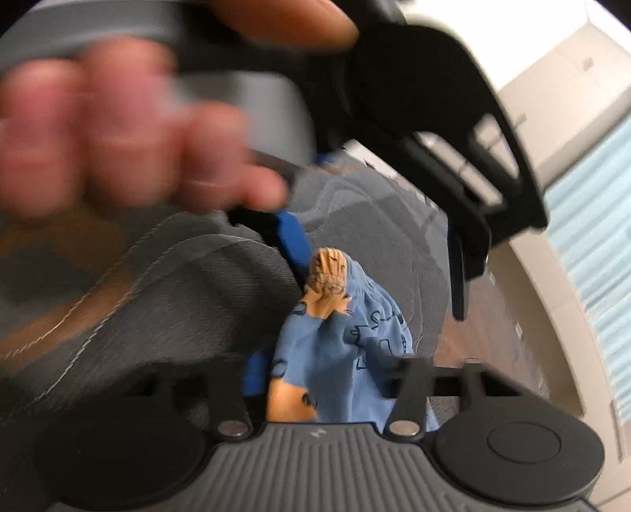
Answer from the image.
viewer distance to the spot at (514, 99) = 1225 mm
camera depth of the spot at (460, 60) = 64 mm
front-most of the spot at (506, 102), the spot at (210, 273) = the spot at (210, 273)
farthest of the spot at (155, 219) and the spot at (485, 357) = the spot at (485, 357)
